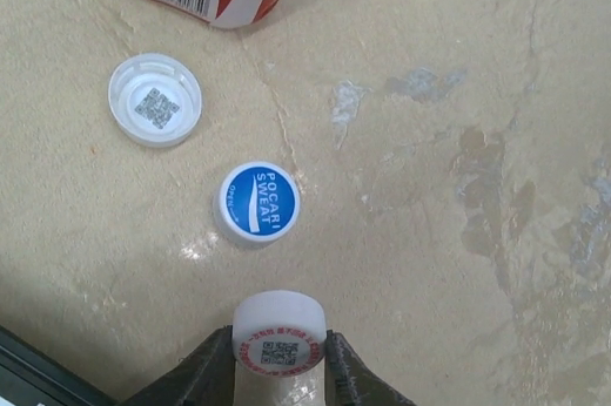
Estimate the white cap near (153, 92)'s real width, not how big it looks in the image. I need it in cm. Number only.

3.2

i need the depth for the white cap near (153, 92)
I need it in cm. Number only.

15.7

